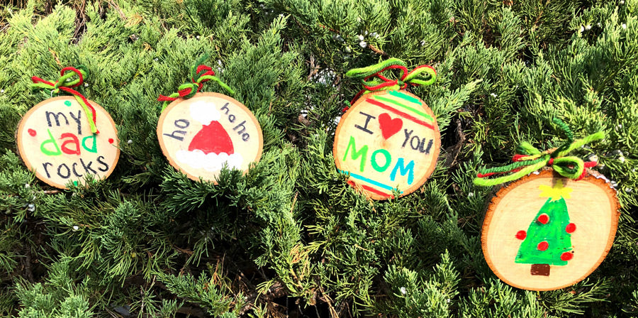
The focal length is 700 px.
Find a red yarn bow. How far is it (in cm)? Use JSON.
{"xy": [387, 84], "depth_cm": 52.1}
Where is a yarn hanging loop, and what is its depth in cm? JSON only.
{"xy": [541, 160], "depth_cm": 43.5}
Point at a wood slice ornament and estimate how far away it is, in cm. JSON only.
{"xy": [549, 216], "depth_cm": 45.0}
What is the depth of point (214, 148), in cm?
51.8
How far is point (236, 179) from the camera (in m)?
0.483
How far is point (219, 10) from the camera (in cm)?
66.8
